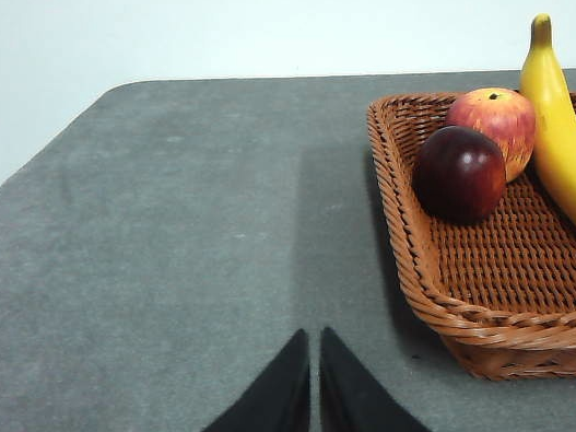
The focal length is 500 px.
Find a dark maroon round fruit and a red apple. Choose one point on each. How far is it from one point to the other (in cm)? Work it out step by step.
Dark maroon round fruit: at (458, 179), depth ≈ 32.6 cm
Red apple: at (497, 113), depth ≈ 36.1 cm
Difference in the image plane ≈ 6.4 cm
Depth difference = 36.1 - 32.6 = 3.5 cm
Distance = √(difference in the image plane² + depth difference²) = √(6.4² + 3.5²) = 7.3 cm
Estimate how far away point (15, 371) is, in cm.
26.5
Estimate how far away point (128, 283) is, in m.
0.324
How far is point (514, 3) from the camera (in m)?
0.666
